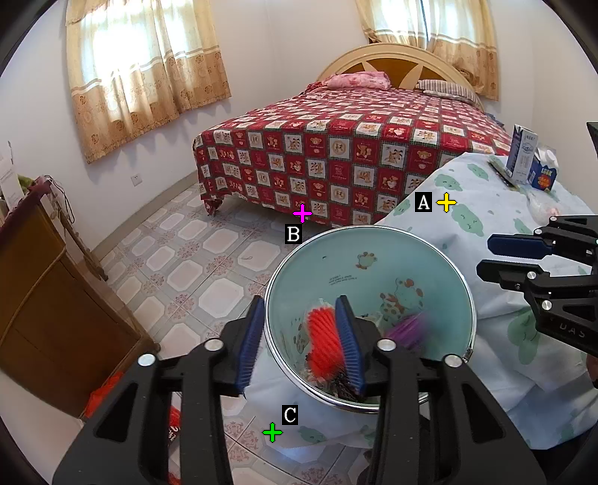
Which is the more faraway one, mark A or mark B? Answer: mark B
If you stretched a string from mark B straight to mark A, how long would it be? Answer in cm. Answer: 81.6
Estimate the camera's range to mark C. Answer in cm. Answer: 32.3
